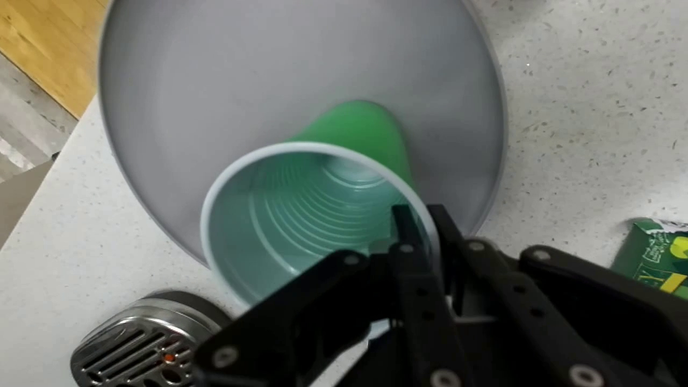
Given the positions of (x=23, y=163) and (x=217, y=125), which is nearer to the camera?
(x=217, y=125)

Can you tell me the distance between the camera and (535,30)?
7.99 inches

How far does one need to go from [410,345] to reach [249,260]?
0.356 feet

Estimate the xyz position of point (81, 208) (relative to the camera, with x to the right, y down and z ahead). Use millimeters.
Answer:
(-210, 12, 312)

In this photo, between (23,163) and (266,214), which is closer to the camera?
(266,214)

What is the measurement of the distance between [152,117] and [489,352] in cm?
24.4

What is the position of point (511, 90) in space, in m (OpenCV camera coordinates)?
(0.091, -0.057, 0.218)

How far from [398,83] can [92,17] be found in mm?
1257

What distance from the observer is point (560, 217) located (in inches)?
9.67

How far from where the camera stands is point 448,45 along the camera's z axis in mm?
210

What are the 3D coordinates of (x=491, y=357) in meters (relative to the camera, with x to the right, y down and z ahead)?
(0.031, 0.035, 0.085)

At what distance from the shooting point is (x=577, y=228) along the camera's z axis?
0.247 m

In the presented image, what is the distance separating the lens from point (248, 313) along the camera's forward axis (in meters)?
0.099

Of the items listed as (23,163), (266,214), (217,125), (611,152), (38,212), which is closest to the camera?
(266,214)

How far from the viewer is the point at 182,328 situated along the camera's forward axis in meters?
0.305

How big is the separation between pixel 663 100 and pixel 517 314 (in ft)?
0.619

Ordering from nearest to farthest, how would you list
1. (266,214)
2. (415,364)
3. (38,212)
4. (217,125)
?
(415,364), (266,214), (217,125), (38,212)

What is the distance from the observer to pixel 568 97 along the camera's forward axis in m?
0.214

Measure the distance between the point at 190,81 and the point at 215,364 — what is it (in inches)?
8.07

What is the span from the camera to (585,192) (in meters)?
0.235

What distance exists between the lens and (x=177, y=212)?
0.281 metres

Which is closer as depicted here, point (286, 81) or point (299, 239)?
point (299, 239)

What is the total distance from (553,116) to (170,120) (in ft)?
0.763
